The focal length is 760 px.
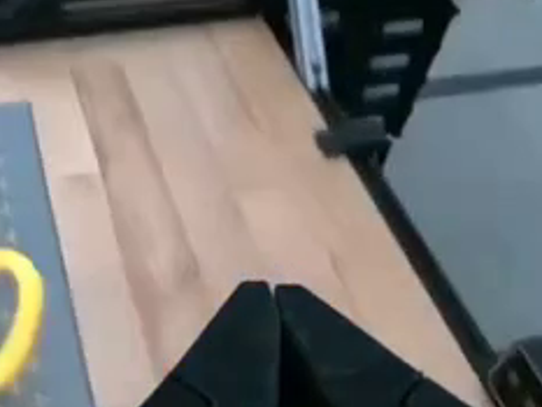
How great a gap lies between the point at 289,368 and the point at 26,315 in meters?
0.148

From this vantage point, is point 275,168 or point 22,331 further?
point 275,168

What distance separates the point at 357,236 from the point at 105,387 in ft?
0.711

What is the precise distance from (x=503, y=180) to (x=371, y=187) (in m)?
1.329

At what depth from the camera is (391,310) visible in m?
0.524

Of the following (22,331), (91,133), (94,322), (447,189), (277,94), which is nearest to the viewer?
(22,331)

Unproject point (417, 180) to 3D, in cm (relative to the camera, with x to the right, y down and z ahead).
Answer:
(33.6, -5.5, 179.4)

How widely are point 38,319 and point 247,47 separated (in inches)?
20.00

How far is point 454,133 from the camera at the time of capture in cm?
193.1

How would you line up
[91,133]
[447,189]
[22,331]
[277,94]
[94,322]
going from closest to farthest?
[22,331], [94,322], [91,133], [277,94], [447,189]

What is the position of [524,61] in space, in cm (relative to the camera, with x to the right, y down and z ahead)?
(70.8, -40.1, 218.4)

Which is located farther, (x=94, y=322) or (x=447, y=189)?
(x=447, y=189)

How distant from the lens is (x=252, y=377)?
7.6 centimetres

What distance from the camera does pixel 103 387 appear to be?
17.63 inches

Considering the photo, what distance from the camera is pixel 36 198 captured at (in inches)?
13.37

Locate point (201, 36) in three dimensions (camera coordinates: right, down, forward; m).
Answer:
(-0.066, -0.155, 0.693)

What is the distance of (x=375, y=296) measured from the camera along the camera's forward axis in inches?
20.81

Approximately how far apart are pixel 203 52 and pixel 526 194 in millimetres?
1325

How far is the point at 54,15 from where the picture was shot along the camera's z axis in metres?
0.642

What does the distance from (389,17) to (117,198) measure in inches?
14.82

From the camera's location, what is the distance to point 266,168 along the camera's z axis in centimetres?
59.3

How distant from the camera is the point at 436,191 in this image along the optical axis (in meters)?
1.779

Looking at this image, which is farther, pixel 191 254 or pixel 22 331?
pixel 191 254
